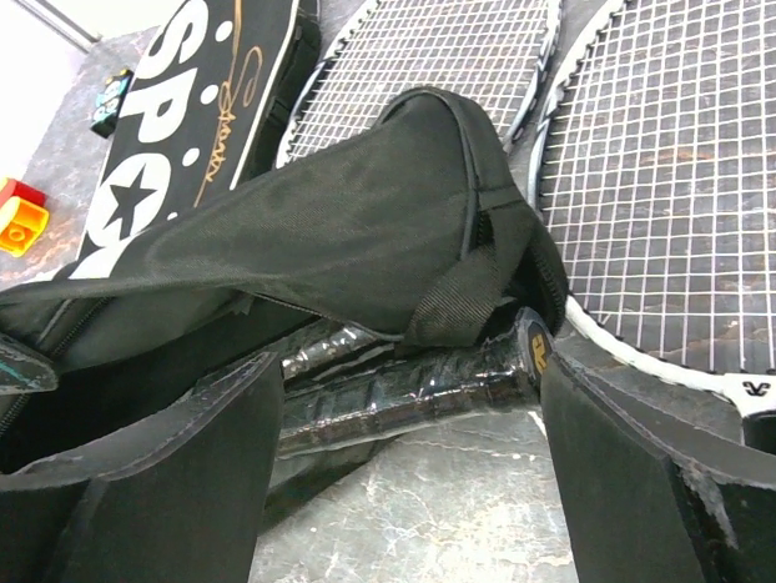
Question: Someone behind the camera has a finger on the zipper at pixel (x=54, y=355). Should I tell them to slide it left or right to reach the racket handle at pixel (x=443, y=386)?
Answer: right

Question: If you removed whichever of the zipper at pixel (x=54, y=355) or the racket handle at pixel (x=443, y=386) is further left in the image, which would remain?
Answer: the racket handle

